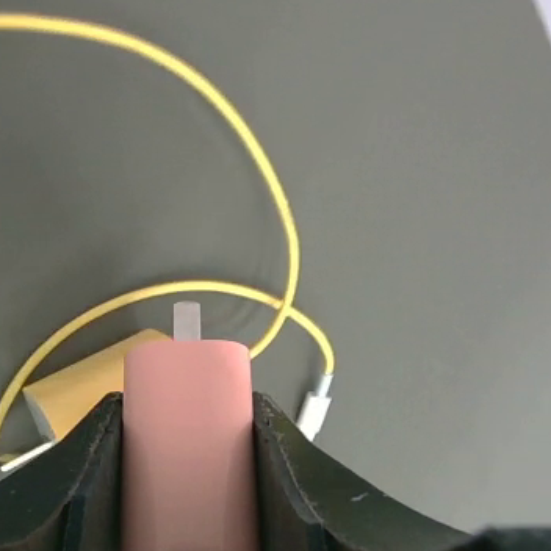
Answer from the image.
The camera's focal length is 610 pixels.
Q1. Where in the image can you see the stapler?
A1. not visible

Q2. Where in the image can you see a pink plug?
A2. (190, 456)

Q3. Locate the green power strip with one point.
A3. no green power strip visible

